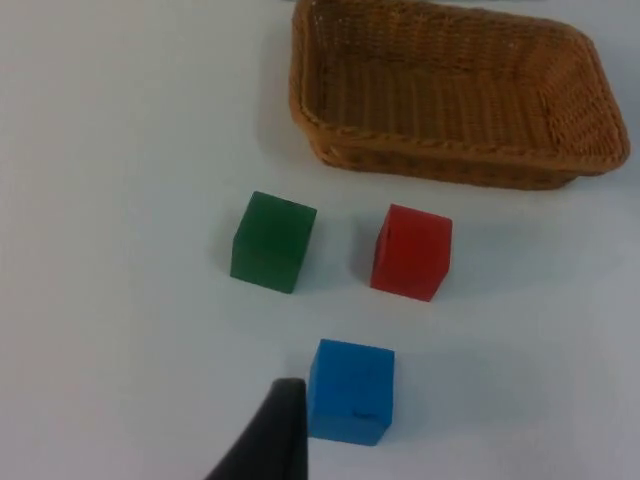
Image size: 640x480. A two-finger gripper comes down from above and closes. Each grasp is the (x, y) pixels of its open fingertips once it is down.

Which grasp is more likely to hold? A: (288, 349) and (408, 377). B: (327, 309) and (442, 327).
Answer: A

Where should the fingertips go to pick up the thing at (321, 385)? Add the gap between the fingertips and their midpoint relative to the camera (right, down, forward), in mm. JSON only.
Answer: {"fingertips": [[292, 388], [398, 404]], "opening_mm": 72, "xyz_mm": [15, 97, 408]}

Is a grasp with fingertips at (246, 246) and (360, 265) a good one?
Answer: No

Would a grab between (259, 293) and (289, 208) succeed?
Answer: Yes

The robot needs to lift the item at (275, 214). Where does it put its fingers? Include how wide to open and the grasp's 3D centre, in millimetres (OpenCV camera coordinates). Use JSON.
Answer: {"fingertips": [[227, 234], [318, 261]], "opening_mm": 72, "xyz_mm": [-39, -2, 464]}

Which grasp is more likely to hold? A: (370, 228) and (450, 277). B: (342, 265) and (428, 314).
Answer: A

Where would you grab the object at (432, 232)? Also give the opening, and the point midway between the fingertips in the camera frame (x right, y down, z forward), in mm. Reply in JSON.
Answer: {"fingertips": [[364, 246], [451, 267]], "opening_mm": 71, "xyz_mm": [66, 5, 480]}

